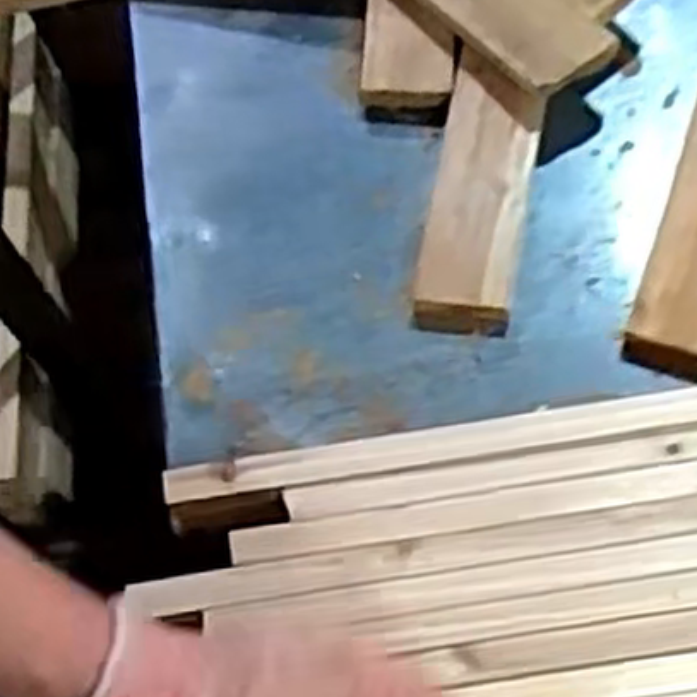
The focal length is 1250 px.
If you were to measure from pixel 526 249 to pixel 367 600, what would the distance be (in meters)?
0.248

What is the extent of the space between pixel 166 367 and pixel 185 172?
0.436 feet

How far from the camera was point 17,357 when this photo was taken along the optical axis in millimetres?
913

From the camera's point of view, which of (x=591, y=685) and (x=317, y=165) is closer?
(x=591, y=685)

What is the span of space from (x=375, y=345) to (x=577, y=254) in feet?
0.447

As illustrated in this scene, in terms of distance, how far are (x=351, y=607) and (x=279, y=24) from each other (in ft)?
1.358

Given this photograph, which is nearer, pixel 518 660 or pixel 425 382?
pixel 518 660

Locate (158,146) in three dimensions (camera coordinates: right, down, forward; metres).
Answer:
(-0.122, -0.131, 0.818)

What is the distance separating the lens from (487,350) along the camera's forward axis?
0.733 meters

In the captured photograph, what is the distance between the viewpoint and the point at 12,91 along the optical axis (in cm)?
101.7

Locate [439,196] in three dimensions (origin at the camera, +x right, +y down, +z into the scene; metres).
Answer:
(0.056, -0.095, 0.771)

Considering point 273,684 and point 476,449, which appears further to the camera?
point 476,449

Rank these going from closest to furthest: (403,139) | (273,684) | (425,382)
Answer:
(273,684)
(425,382)
(403,139)

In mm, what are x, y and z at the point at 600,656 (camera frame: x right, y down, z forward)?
(124, 151, 608)

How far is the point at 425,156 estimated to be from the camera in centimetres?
79.9

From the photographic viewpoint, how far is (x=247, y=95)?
82.0 cm

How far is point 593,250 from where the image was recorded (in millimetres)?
752

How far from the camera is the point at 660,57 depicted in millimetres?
812

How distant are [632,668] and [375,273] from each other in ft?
0.921

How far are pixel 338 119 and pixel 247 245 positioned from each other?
10.5 cm

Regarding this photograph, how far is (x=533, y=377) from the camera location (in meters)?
0.726

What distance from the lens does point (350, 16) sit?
2.774 feet

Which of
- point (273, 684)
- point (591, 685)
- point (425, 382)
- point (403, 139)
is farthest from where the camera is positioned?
point (403, 139)
